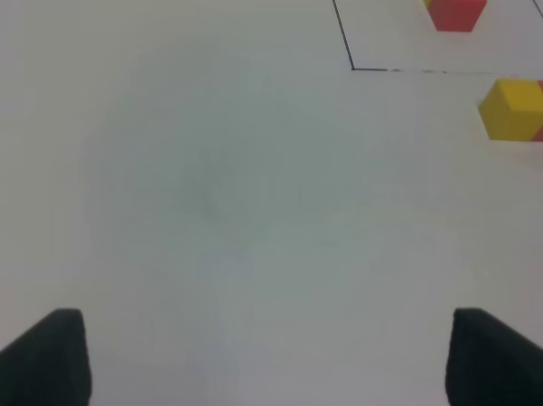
> I need to center on the yellow block at (511, 108). Shift left or right? Tell me briefly.
Right.
> Would moving the gripper 18 cm in its pointing direction leave it still before the yellow block at (511, 108)? Return a boolean.
true
